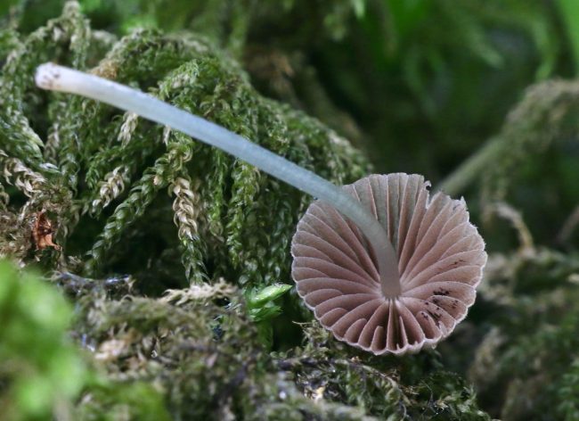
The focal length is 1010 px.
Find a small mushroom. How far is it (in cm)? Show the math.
Position in the image: (346, 235)
Endpoints: (46, 63), (463, 309)
Size in the image = √((463 - 46)² + (309 - 63)²) = 484 px
True size ≈ 4.1 cm
Distance from the camera = focal length × true size / size in the image = 1010 × 4.1 / 484 = 8.6 cm
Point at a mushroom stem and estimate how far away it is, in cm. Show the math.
Position in the image: (236, 149)
Endpoints: (46, 63), (396, 259)
Size in the image = √((396 - 46)² + (259 - 63)²) = 401 px
True size ≈ 3.1 cm
Distance from the camera = focal length × true size / size in the image = 1010 × 3.1 / 401 = 7.8 cm
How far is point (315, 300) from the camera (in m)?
0.09
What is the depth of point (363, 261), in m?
0.09
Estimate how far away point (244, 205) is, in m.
0.09
